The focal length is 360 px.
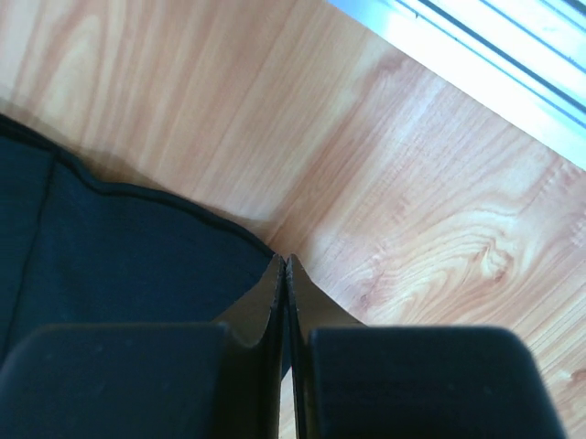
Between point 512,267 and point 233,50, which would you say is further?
point 512,267

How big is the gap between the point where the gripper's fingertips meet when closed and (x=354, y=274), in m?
0.040

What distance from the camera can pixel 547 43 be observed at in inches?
5.07

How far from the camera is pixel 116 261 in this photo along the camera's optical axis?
17.9 centimetres

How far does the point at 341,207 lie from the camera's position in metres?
0.159

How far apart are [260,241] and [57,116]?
0.351ft

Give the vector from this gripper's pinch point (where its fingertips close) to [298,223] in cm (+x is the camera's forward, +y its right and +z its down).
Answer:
(1.5, 0.5, -1.8)

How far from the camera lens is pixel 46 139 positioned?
16.0 centimetres

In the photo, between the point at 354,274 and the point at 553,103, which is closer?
the point at 553,103

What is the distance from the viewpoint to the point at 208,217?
16.6cm

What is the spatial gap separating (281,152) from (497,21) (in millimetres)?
94

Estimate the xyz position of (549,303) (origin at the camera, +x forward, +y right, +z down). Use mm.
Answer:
(166, 124, 40)

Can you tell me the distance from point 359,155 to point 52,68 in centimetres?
13.5

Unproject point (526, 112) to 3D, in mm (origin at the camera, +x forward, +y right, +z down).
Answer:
(137, 93, -41)

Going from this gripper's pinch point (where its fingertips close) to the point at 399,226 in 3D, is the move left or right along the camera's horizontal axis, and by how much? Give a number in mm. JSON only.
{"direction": "right", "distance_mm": 51}

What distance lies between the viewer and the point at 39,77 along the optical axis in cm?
15.1

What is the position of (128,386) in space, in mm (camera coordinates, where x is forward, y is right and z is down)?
(30, -14, 15)

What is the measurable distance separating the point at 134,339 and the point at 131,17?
0.146 metres

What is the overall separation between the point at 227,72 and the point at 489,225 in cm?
12.9

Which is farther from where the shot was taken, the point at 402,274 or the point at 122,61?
the point at 402,274

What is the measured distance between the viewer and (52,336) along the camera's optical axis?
3.4cm

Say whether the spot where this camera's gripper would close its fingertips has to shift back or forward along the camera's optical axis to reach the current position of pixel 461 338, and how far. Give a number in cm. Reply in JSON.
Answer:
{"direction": "back", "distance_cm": 11.6}

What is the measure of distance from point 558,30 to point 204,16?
0.428 ft

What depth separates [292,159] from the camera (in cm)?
15.3

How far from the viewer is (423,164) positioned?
14.7cm
